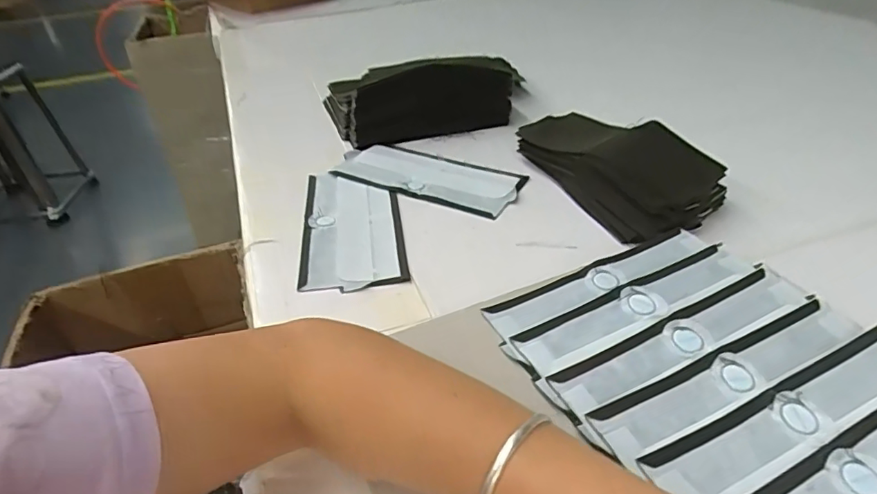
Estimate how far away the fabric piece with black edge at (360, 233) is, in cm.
59.1
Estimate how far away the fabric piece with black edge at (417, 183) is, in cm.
67.3
